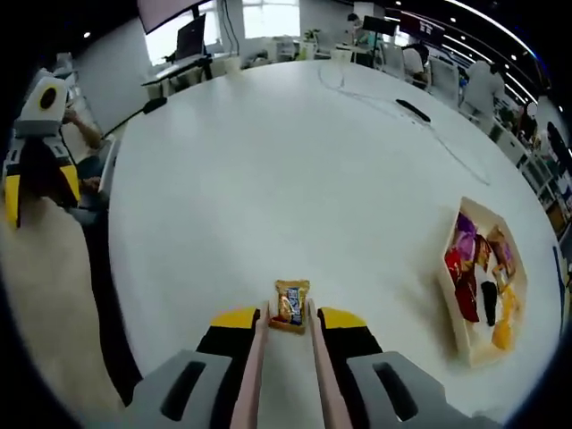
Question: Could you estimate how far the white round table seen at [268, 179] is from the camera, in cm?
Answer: 21.7

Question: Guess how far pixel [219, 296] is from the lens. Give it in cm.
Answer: 14.5

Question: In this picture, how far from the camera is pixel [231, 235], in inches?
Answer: 7.0

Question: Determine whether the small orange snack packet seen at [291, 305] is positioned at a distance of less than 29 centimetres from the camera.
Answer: yes

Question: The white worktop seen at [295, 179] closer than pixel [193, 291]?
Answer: no

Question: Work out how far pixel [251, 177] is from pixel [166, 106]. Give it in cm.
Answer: 52.5

